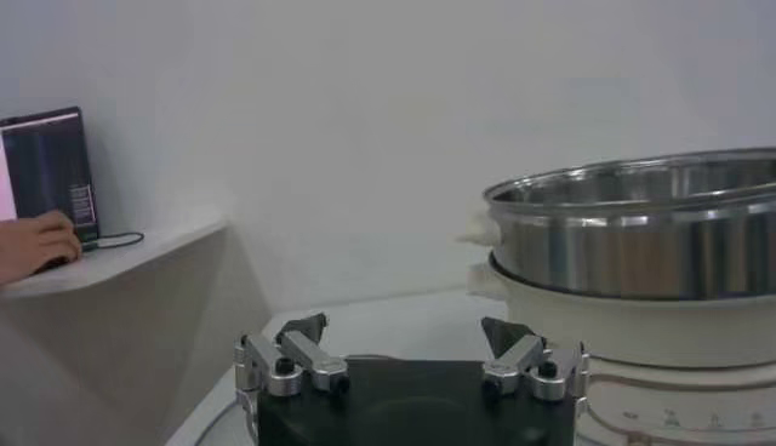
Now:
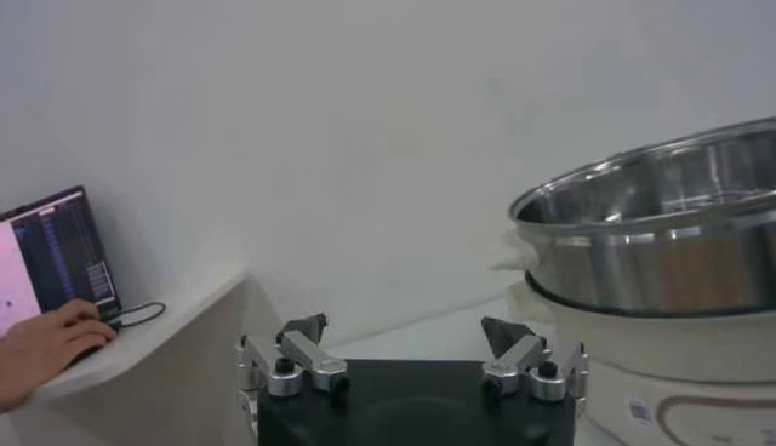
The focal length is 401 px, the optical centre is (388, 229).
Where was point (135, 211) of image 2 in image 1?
[128, 142]
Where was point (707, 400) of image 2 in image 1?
[627, 381]
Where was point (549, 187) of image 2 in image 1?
[527, 182]
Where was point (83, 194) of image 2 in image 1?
[78, 116]
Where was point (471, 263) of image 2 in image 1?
[446, 249]
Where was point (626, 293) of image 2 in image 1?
[574, 273]
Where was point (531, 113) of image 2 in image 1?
[529, 115]
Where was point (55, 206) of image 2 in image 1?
[48, 123]
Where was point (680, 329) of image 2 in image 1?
[615, 311]
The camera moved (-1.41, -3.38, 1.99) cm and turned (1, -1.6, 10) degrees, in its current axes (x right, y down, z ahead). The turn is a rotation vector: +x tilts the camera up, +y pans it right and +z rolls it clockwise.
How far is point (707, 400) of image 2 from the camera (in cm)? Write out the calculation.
Same point in image 1: (627, 381)
Lens distortion: small
Without the rotation = (627, 381) rotated by (-1, 1.6, -10) degrees = (668, 346)
Shift in y = 346 - 400 = -54 px
Pixels from centre = 346 - 229 = 117 px
Depth = (focal length * move down - pixels from centre * move ahead) / shift = (401 * (-3.38) - 117 * 1.99) / (-54) = (-1355.38 - 232.83) / (-54) = -1588.21 / (-54) = 29.4 cm
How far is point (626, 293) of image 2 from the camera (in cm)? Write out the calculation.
Same point in image 1: (574, 273)
Lens distortion: small
Without the rotation = (574, 273) rotated by (-1, 1.6, -10) degrees = (594, 246)
Shift in y = 246 - 293 = -47 px
Pixels from centre = 246 - 229 = 17 px
Depth = (focal length * move down - pixels from centre * move ahead) / shift = (401 * (-3.38) - 17 * 1.99) / (-47) = (-1355.38 - 33.83) / (-47) = -1389.21 / (-47) = 29.6 cm
